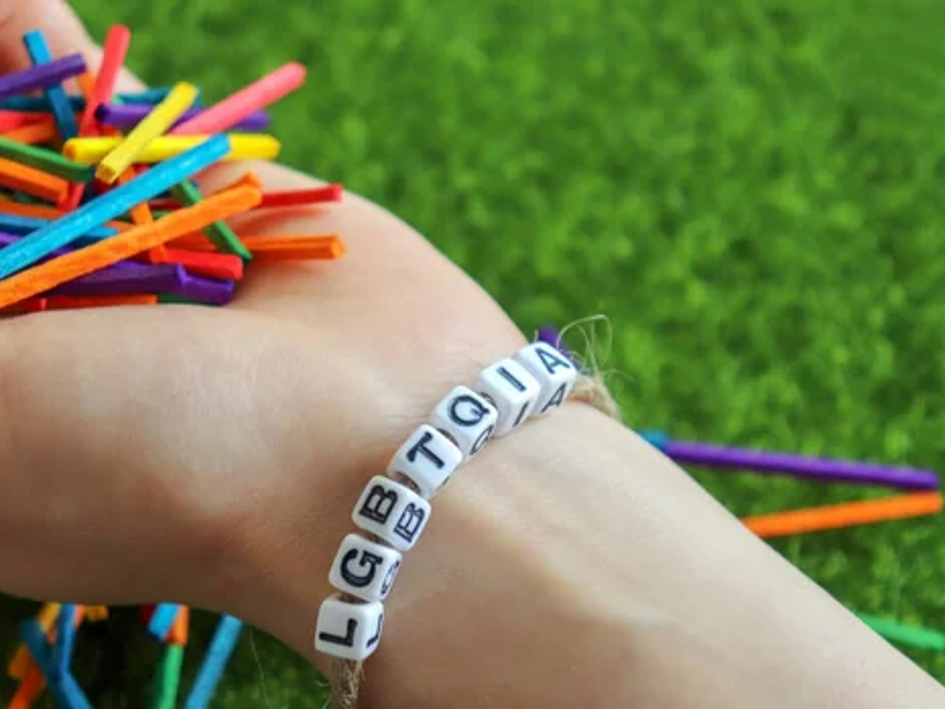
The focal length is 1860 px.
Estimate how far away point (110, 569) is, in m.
0.250
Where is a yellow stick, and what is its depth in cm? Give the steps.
Location: (173, 147)
Endpoints: (64, 149), (279, 147)
Size in the image = √((279 − 64)² + (149 − 147)²) = 215 px
True size ≈ 3.2 cm
Distance = focal length × true size ÷ size in the image = 1860 × 3.2 ÷ 215 = 27.7 cm
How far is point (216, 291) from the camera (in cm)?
26.4
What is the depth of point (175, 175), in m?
0.268
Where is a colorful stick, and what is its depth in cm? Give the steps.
Location: (793, 464)
Endpoints: (645, 437), (937, 484)
Size in the image = √((937 − 645)² + (484 − 437)²) = 296 px
True size ≈ 4.9 cm
Distance = focal length × true size ÷ size in the image = 1860 × 4.9 ÷ 296 = 30.8 cm
